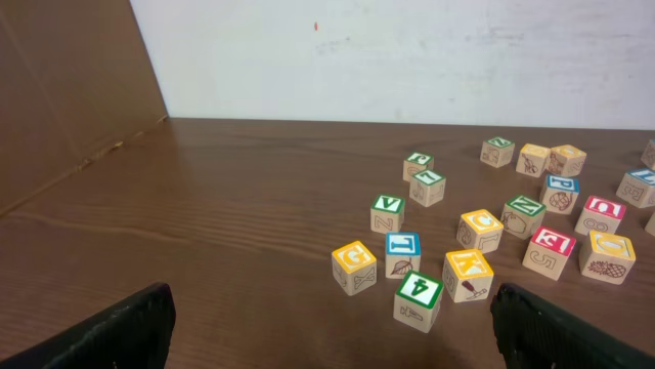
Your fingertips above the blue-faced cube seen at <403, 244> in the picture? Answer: no
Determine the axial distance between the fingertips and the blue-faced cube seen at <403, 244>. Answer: 17.6 centimetres
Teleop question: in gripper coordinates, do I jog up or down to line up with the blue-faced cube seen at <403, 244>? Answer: down
